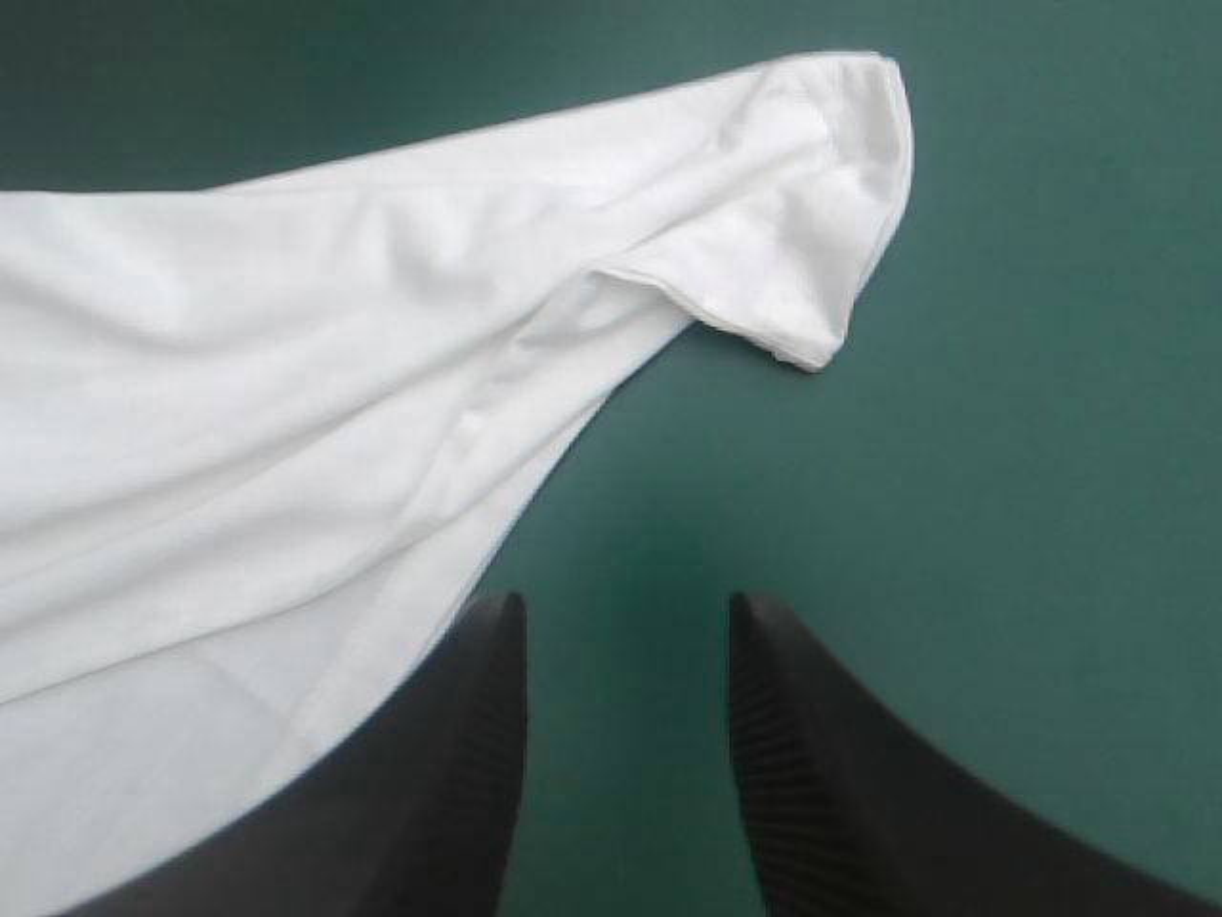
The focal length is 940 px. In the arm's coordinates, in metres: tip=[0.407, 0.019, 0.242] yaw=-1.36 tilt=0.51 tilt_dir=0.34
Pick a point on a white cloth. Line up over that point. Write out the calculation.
White cloth: at (291, 392)
Spot straight below the gripper: (646, 597)
Offset right in the picture ≈ -0.111 m
Offset up in the picture ≈ 0.060 m
Picture right, in the arm's axes = (cos(yaw), sin(yaw)) = (cos(-1.36), sin(-1.36)) = (0.209, -0.978)
Picture up, in the arm's axes = (-sin(yaw), cos(yaw)) = (0.978, 0.209)
Move = offset right × picture right + offset up × picture up = -0.111 × (0.209, -0.978) + 0.060 × (0.978, 0.209) = (0.035, 0.121) m
Goal = tip + move = (0.407, 0.019) + (0.035, 0.121) = (0.442, 0.140) m
Distance to move = √(0.035² + 0.121²) = 0.126 m
Lined up already (within 0.02 m)? 0.126 ≥ 0.02, so no
